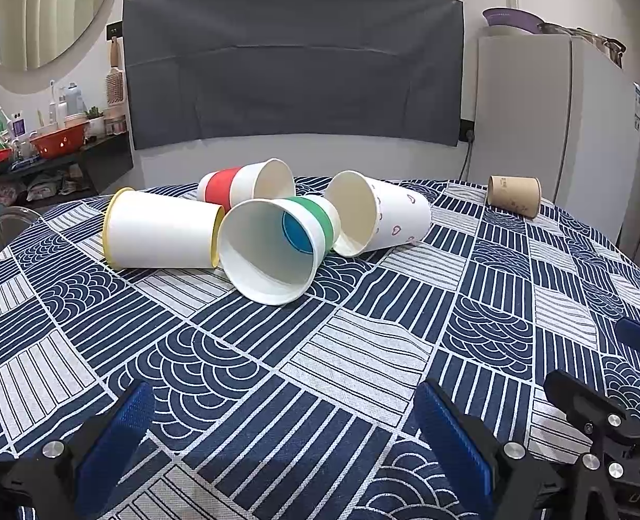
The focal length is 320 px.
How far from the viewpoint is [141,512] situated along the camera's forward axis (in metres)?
0.087

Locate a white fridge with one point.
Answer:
[550,118]

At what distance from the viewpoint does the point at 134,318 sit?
0.196 metres

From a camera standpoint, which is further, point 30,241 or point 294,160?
point 294,160

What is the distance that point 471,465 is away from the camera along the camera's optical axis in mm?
66

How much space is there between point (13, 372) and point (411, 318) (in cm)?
28.4

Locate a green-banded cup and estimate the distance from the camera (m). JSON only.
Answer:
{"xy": [277, 251], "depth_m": 0.259}

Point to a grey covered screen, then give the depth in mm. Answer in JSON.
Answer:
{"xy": [293, 66], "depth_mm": 881}

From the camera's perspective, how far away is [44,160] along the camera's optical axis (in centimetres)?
59.3

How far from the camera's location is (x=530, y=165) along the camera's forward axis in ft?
2.712

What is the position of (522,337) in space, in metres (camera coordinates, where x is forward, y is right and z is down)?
(0.204, 0.155, 0.053)

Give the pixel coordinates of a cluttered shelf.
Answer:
[38,154]

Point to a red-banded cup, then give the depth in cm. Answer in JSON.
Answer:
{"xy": [244, 184], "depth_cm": 28.8}

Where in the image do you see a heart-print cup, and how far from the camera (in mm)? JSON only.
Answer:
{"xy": [380, 218], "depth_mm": 247}

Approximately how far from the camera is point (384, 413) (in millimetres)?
148

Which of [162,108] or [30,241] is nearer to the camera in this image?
[30,241]

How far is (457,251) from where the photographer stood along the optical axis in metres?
0.319

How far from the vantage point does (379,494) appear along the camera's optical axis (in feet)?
0.358

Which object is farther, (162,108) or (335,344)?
(162,108)

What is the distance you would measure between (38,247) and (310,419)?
38.6 centimetres

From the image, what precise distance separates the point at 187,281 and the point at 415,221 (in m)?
0.203

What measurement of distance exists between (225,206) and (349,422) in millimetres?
236

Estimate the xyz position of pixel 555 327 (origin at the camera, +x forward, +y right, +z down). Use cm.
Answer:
(21.5, 20.3, 5.0)
